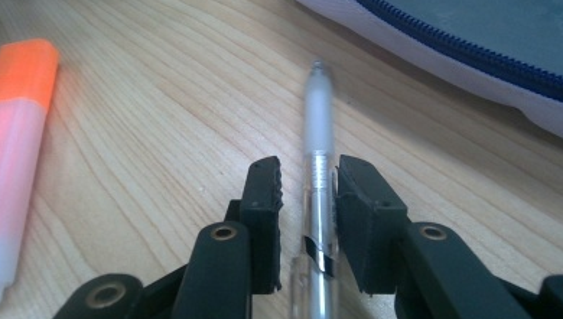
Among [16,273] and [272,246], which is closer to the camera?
[272,246]

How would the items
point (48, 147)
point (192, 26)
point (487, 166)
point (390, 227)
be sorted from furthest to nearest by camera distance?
point (192, 26)
point (48, 147)
point (487, 166)
point (390, 227)

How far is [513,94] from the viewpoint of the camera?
0.102m

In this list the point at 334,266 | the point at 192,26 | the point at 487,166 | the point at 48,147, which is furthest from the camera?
the point at 192,26

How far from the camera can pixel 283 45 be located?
0.526ft

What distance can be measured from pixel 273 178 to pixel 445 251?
0.147ft

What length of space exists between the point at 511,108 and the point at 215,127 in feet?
0.408

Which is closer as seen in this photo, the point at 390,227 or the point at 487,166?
the point at 390,227

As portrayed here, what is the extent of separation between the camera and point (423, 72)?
0.144 meters

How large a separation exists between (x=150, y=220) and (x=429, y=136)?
0.368 feet

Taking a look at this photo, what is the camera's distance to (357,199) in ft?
0.249

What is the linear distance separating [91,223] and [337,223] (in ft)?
0.295

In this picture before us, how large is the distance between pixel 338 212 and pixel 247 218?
4.0 centimetres

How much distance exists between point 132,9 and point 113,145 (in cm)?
10.0

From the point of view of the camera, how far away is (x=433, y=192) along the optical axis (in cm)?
11.2

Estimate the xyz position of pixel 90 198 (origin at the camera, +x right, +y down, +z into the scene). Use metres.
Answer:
(-0.075, 0.015, 0.122)

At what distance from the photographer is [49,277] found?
0.106 meters

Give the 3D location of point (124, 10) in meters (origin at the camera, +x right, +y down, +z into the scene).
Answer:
(-0.094, -0.089, 0.188)

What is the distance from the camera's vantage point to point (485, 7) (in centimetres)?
15.4

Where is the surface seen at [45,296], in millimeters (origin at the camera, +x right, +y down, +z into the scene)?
(-79, 46, 103)

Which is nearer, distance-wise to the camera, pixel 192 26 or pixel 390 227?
pixel 390 227

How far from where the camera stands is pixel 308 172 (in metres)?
0.114

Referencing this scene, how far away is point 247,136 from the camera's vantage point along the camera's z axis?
0.433ft
